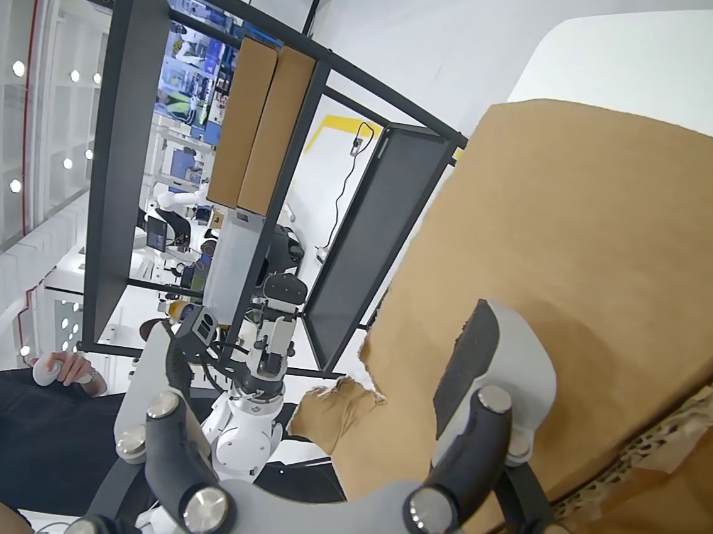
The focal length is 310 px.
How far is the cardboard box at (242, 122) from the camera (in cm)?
55.8
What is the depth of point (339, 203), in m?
1.921
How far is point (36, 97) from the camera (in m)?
3.485
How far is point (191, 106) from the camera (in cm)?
336.0
